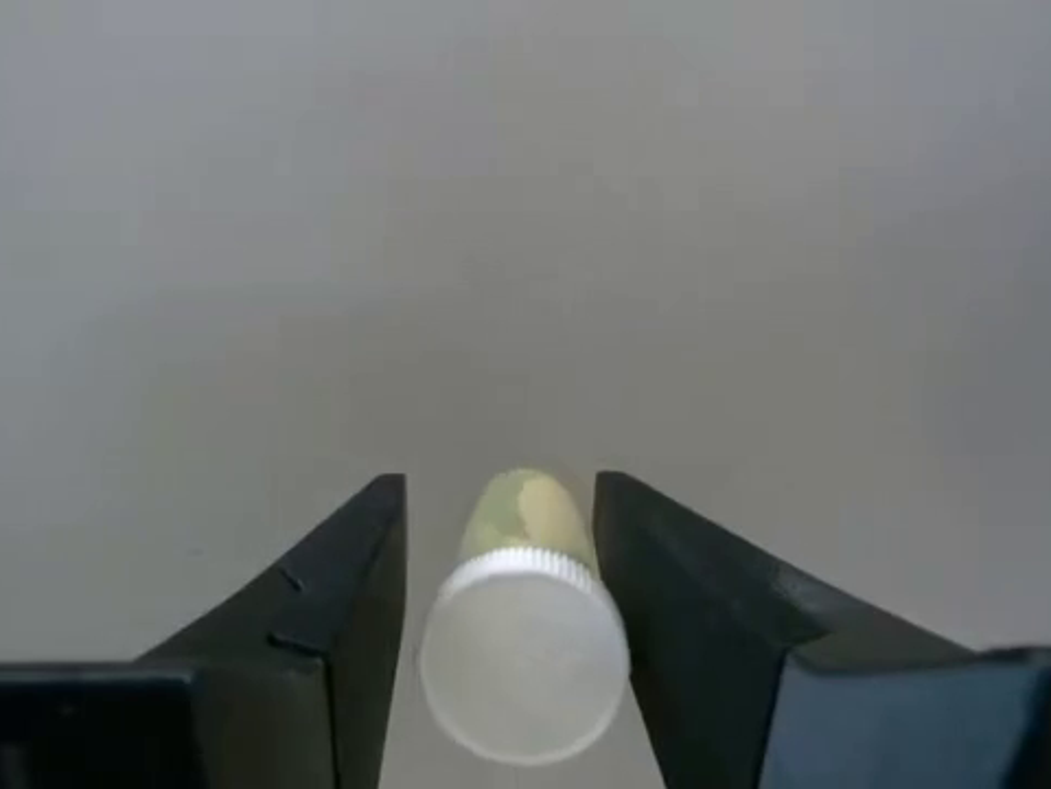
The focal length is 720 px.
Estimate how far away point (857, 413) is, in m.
0.150
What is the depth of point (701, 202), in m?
0.147
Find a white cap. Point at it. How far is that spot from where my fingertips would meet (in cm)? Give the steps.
Where the fingertips would meet: pixel (513, 513), depth ≈ 10.9 cm
White cap: pixel (517, 645), depth ≈ 8.6 cm
Forward = object depth − fingertip depth = 8.6 − 10.9 = -2.3 cm
Right of the fingertips ≈ -0.2 cm
Down from the fingertips ≈ 1.2 cm
Distance = √(forward² + right² + down²) = √((-2.3)² + (-0.2)² + 1.2²) = 2.6 cm
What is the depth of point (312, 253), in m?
0.151
